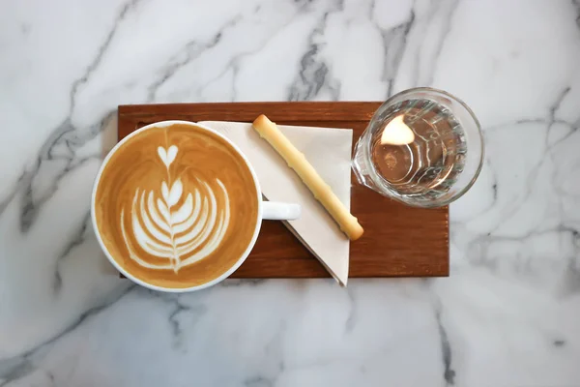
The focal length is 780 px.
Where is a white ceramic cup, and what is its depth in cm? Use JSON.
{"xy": [261, 213], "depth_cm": 48.1}
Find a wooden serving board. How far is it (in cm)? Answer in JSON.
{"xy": [374, 212], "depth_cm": 55.0}
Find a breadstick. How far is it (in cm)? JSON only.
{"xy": [308, 176], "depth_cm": 53.4}
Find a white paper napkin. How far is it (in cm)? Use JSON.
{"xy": [295, 191], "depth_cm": 53.9}
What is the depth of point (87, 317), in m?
0.568
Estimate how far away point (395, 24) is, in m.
0.591
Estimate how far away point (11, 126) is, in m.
0.575
